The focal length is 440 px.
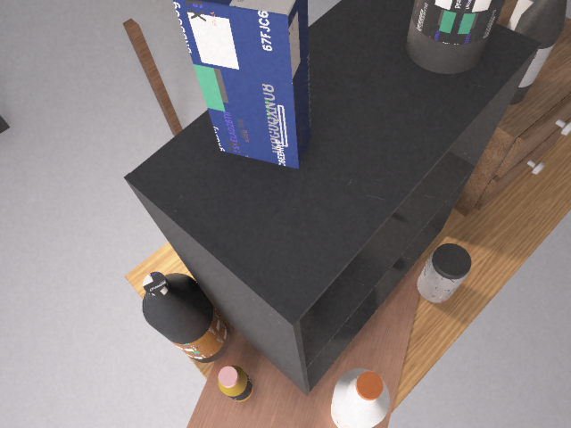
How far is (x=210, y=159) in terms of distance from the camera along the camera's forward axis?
1.491 ft

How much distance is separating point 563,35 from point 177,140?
752 millimetres

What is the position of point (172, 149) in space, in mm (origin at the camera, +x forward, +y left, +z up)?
(464, 119, 68)

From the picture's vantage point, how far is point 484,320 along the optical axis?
5.506 feet

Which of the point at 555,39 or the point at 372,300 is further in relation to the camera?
the point at 372,300

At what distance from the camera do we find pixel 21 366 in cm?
171.4

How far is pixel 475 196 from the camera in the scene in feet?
2.831

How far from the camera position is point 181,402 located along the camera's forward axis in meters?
1.609

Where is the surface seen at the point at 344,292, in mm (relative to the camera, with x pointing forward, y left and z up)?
(617, -83, -111)

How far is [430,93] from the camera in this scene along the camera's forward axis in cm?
47.8

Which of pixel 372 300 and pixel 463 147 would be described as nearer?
pixel 463 147

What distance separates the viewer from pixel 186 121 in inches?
89.41

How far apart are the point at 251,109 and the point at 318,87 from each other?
0.139m

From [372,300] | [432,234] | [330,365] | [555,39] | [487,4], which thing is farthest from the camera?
[432,234]

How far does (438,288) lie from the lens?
77.8 cm

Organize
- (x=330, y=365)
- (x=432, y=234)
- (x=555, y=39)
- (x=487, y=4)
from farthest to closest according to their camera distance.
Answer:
1. (x=432, y=234)
2. (x=330, y=365)
3. (x=555, y=39)
4. (x=487, y=4)

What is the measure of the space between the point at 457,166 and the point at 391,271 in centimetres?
26.2

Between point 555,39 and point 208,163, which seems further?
point 555,39

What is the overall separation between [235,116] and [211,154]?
0.235ft

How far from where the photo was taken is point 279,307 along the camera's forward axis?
14.66 inches

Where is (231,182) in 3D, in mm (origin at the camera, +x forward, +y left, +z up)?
(439, 54, 32)

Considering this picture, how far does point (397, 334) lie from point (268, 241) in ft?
1.686

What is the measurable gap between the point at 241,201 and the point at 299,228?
0.065m
